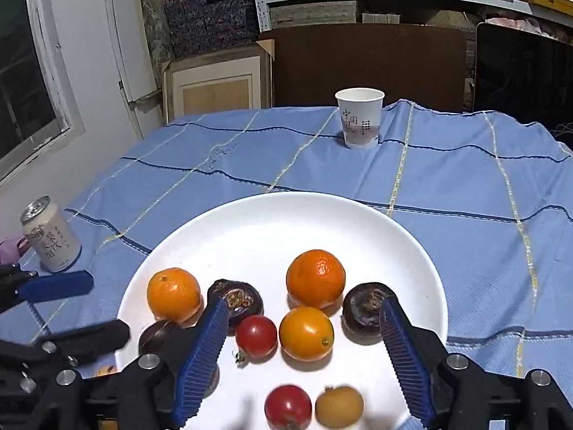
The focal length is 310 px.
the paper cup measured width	5.7 cm
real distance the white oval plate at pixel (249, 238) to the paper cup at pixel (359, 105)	24.6 cm
